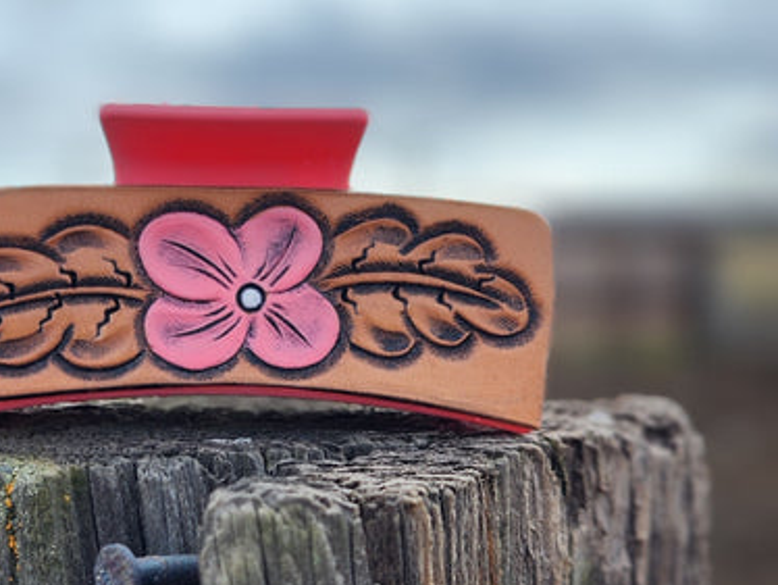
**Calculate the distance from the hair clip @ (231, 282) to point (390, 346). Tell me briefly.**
0.027 m

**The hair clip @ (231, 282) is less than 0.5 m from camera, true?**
yes

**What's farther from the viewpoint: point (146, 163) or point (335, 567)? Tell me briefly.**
Point (146, 163) lies farther out.

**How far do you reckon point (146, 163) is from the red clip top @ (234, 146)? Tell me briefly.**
They're about 0.015 m apart.

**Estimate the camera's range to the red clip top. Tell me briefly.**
Roughly 0.274 m from the viewpoint.

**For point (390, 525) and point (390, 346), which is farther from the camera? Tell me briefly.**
Point (390, 346) is more distant.

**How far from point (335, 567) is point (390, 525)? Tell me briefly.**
Just about 0.010 m.

